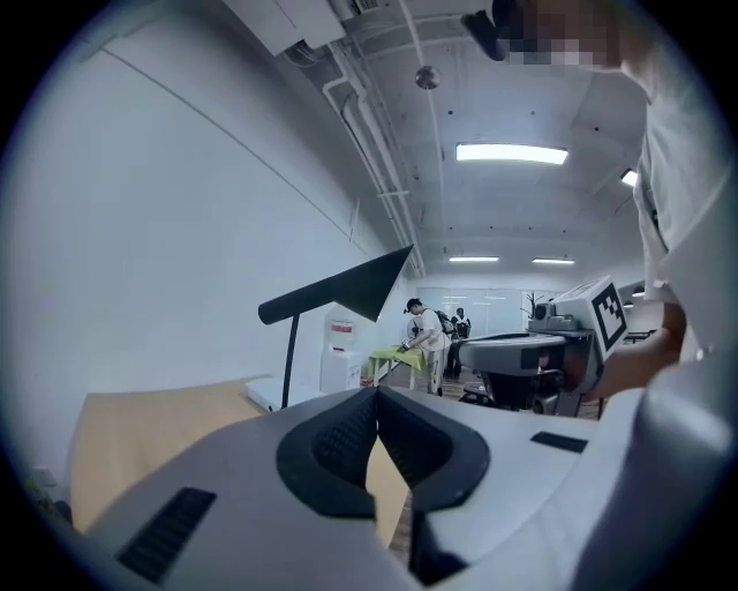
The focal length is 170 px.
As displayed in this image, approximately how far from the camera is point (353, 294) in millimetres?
285

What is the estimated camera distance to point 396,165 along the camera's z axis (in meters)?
1.972

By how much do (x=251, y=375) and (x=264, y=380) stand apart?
25.3 cm

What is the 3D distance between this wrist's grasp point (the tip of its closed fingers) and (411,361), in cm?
213.3

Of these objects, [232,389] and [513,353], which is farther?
[232,389]

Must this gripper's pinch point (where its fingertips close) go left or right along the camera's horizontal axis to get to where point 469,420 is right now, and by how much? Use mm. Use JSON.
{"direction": "right", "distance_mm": 34}

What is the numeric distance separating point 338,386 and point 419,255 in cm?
315.5

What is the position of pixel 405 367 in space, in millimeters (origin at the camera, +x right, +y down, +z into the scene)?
(864, 1819, 4226)

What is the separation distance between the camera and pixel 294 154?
44.82 inches

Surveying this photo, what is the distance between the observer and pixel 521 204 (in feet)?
8.685

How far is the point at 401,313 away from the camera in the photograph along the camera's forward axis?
4.475m

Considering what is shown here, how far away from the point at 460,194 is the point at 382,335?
3.159m

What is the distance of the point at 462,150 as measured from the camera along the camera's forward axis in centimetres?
127.8

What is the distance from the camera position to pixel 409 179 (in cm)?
279.5

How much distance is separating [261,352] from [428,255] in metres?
5.099

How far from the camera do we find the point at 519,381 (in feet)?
0.452

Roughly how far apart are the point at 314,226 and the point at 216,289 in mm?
984

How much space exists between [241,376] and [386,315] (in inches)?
107.15

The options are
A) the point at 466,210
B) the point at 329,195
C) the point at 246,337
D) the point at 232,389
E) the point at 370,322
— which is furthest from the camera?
the point at 466,210

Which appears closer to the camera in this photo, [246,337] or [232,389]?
[232,389]

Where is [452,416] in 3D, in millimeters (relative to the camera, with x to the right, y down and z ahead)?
(37, 55, 66)

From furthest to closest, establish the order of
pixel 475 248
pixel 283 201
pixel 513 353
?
pixel 475 248 → pixel 283 201 → pixel 513 353

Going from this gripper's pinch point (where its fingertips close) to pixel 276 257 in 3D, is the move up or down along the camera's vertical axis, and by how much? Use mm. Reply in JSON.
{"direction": "up", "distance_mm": 327}

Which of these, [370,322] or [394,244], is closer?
[370,322]

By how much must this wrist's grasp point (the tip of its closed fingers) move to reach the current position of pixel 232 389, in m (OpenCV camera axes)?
(-0.725, 0.424, 0.577)

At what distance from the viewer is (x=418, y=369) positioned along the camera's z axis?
198.3 cm

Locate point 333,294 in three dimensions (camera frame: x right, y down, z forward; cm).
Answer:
(-6.6, -0.4, 29.8)
